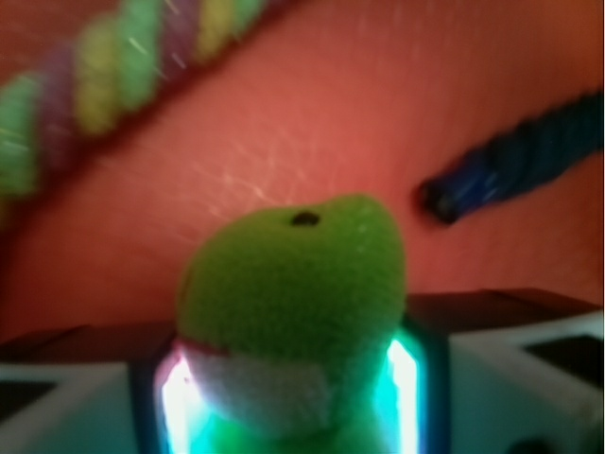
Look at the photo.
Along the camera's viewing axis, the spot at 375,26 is 3.3 in out.
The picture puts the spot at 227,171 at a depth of 3.0 in.
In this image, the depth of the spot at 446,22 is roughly 3.4 in.
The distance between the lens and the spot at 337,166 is 3.1 in.
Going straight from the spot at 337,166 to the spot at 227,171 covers 1.1 in.
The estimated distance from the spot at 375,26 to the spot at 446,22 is 0.9 in.
